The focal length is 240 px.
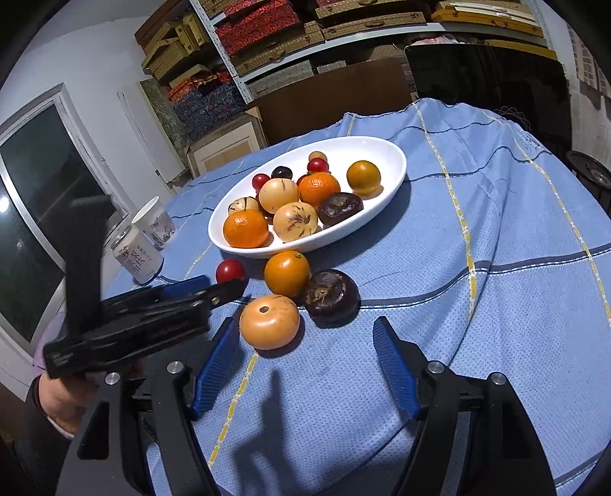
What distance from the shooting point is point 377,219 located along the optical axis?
0.224 meters

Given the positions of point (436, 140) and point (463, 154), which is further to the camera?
point (436, 140)

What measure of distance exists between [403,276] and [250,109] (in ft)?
4.446

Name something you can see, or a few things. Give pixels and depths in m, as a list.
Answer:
- pale orange fruit [269, 321]: 0.153 m
- red tomato [230, 271]: 0.218 m
- orange-yellow fruit [287, 274]: 0.175 m
- paper cup [155, 223]: 0.363 m
- white oval plate [386, 153]: 0.267 m
- can [138, 260]: 0.306 m

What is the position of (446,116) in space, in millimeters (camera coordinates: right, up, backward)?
(287, 296, -353)

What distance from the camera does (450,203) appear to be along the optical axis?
19.8 centimetres

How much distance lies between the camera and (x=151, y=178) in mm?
1237

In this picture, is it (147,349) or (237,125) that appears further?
(237,125)

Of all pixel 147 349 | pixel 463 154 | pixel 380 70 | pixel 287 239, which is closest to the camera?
pixel 147 349

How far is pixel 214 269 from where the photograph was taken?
0.887 ft

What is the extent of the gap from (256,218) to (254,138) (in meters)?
1.214

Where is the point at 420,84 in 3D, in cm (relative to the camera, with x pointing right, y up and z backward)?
(52.9, 81.8, -77.5)

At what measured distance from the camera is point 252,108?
1.115m

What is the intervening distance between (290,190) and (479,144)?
0.286m

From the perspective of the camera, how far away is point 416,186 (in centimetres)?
23.7

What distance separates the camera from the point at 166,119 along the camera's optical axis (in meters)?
1.241

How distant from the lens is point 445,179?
22.6 cm

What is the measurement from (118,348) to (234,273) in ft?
0.447
